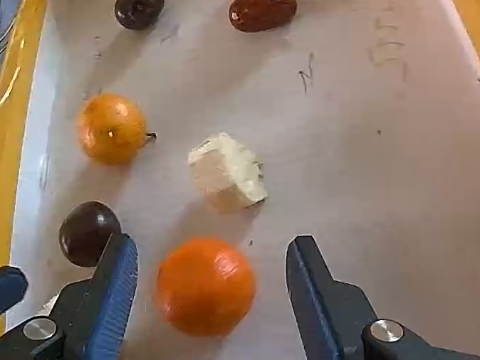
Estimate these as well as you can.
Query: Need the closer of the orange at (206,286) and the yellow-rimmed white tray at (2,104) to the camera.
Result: the orange
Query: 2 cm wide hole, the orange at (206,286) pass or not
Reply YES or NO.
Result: NO
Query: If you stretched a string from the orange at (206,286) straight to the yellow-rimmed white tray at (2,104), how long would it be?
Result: roughly 0.157 m
